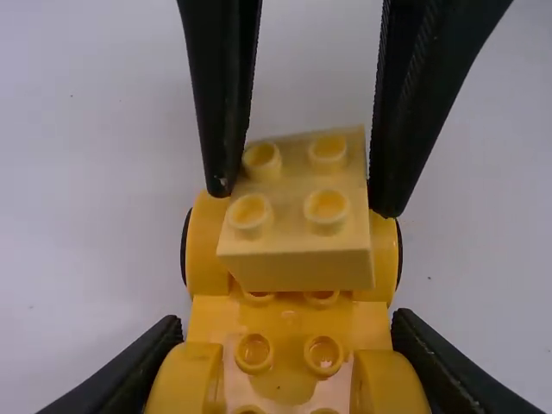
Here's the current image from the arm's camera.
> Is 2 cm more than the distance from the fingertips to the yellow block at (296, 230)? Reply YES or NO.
NO
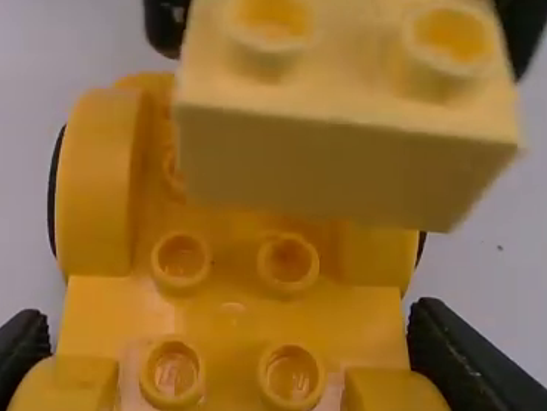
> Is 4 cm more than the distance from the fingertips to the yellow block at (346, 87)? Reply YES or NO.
NO
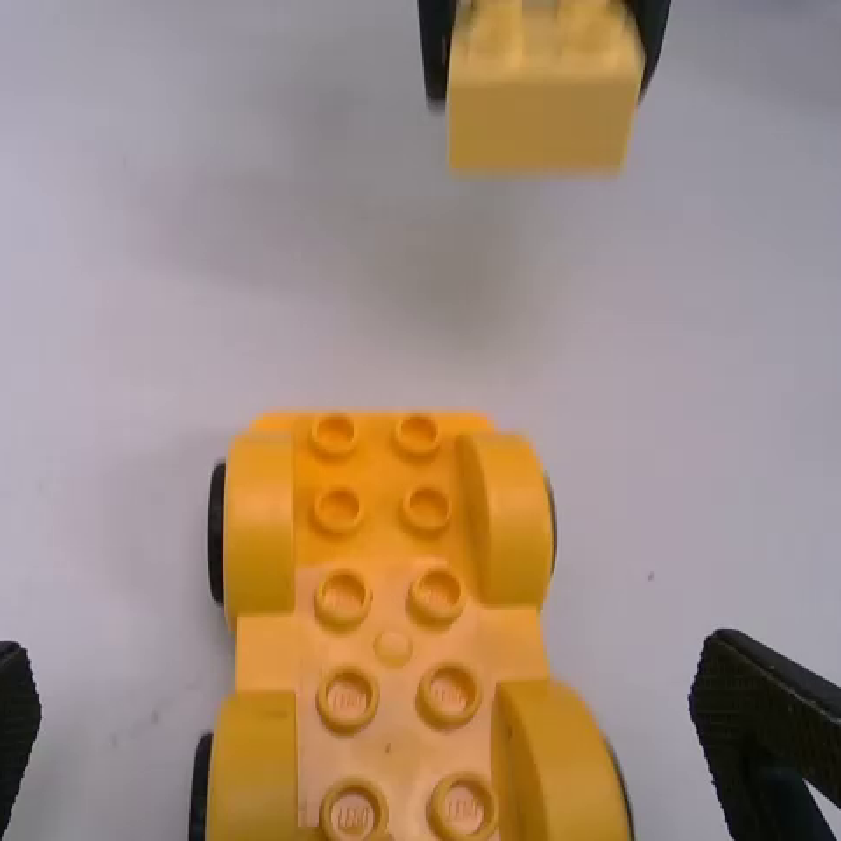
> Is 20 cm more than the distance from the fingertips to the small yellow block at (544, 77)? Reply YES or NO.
YES
